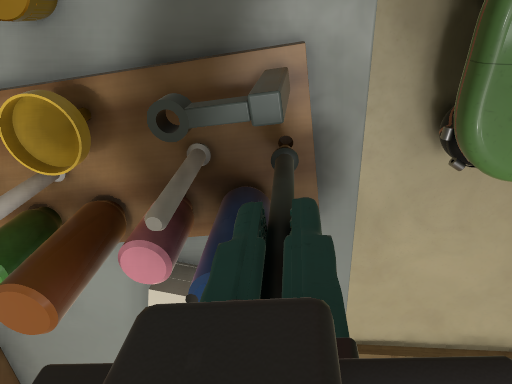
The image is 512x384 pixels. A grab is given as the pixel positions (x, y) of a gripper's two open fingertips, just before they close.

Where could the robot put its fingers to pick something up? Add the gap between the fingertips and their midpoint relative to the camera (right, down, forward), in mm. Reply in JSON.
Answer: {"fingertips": [[139, 183], [206, 206]], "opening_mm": 40, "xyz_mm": [-48, 2, 204]}

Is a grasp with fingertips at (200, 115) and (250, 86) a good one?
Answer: No

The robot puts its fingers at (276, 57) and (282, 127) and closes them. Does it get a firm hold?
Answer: Yes

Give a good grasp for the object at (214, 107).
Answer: [[220, 70], [229, 130]]

